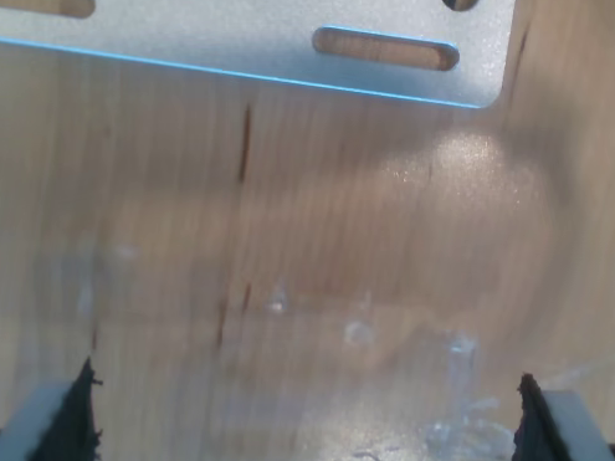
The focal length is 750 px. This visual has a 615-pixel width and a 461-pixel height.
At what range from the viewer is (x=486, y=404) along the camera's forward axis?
0.208m

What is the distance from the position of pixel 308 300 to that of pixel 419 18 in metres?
0.077

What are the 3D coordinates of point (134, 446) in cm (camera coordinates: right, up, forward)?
(-4.6, -5.7, 20.5)

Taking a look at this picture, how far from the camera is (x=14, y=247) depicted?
19.3 centimetres

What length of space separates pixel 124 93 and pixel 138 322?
5.9 centimetres

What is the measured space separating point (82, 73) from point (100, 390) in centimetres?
8.2

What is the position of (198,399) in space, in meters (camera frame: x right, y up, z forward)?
(-0.029, -0.045, 0.203)

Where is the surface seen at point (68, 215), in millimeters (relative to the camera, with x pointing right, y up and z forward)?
(-60, 4, 192)

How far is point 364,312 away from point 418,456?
4.4 cm

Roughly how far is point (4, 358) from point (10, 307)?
0.045ft

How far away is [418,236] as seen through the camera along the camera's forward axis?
0.198 metres

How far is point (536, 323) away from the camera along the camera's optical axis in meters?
0.205

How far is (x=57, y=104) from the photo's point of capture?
0.611ft

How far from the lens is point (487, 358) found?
0.206 meters

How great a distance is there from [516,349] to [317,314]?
0.055 metres

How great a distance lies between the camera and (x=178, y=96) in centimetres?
18.7

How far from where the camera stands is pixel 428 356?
0.671ft

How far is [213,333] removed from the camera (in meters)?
0.200
